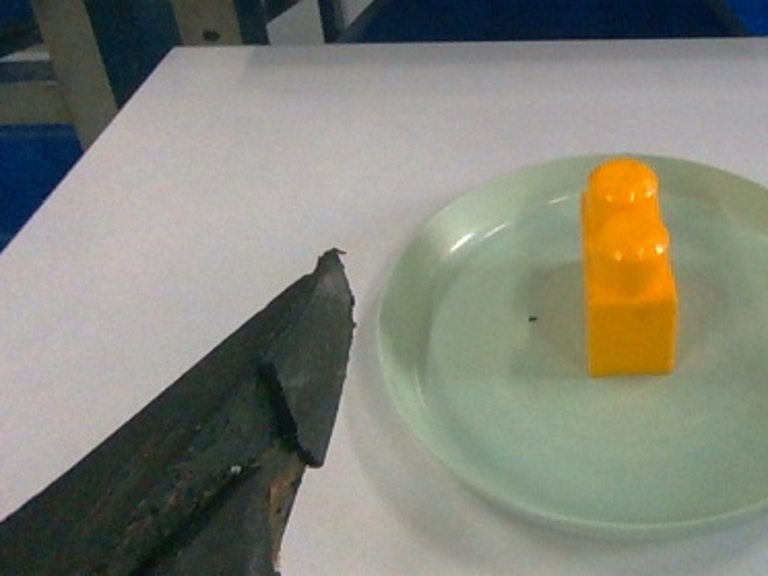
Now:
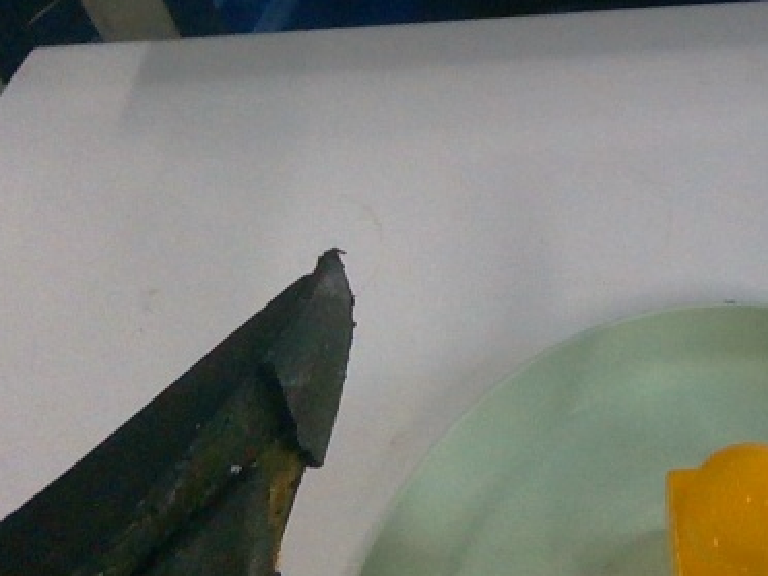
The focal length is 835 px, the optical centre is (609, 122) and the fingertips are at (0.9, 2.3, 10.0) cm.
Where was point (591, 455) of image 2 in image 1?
[544, 226]
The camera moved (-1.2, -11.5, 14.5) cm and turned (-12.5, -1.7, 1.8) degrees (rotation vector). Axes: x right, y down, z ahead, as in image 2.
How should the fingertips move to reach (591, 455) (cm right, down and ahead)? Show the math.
Same point in image 1: (544, 226)
Lens distortion: small
Without the rotation = (544, 226) rotated by (12.5, 1.7, -1.8) degrees = (570, 45)
Parallax in y = 45 - 455 = -410 px
Pixels from centre = 45 - 122 = -77 px
Depth = (focal length * move down - pixels from centre * move ahead) / parallax = (835 * (-11.5) - (-77) * 14.5) / (-410) = (-9602.5 - (-1116.5)) / (-410) = -8486 / (-410) = 20.7 cm
Right of the camera = (x - centre x) * depth / focal length = (591 - 609) * 20.7 / 835 = -0.4 cm
Down from the camera = (y - centre y) * depth / focal length = (455 - 122) * 20.7 / 835 = 8.3 cm
Offset = (right, down, depth) - fingertips = (-0.4, 8.3, 20.7) - (0.9, 2.3, 10.0) = (-1.3, 6.0, 10.7) cm
Between the fingers? no
